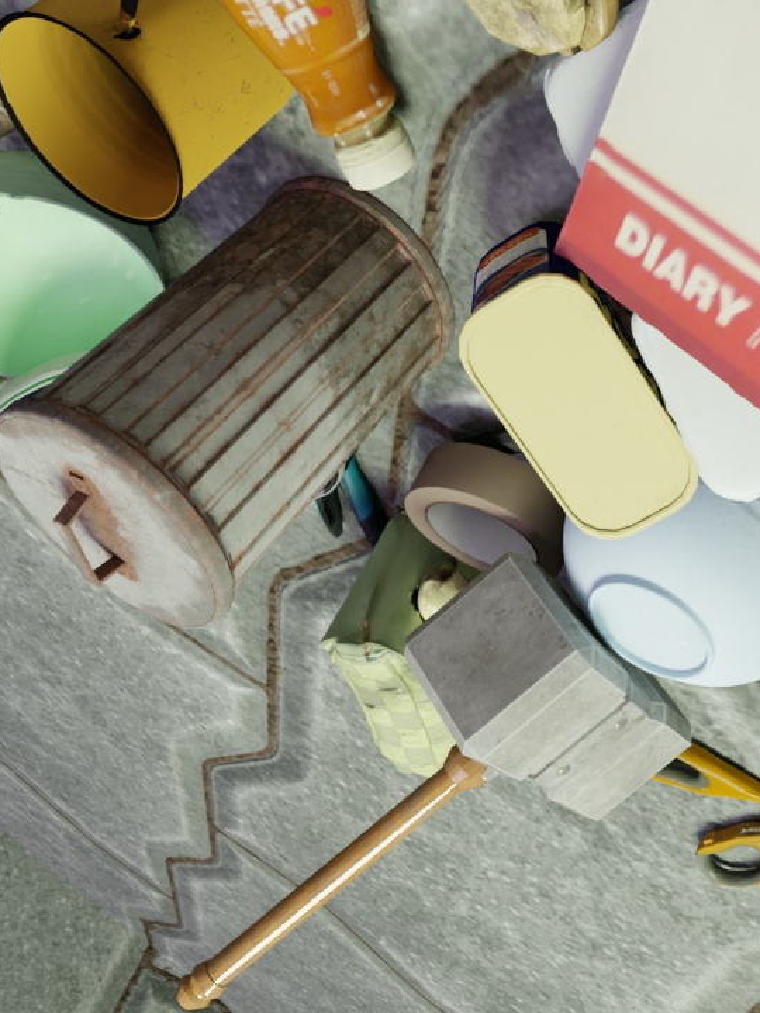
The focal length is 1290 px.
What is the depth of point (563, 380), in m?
0.520
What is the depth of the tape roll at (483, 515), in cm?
71.0
